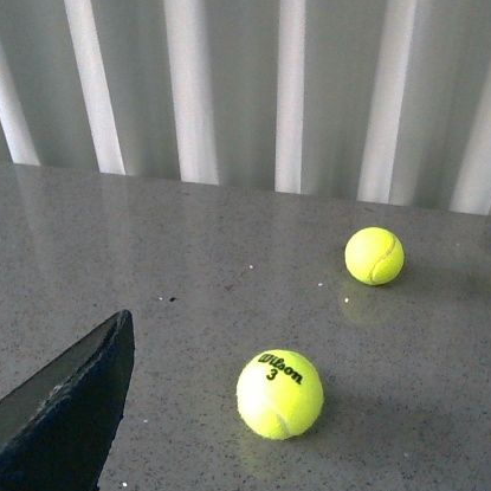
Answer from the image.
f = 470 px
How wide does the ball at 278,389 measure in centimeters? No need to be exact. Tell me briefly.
About 7 centimeters, judging by the image.
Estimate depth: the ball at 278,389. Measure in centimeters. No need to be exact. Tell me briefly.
Looks like 35 centimeters.
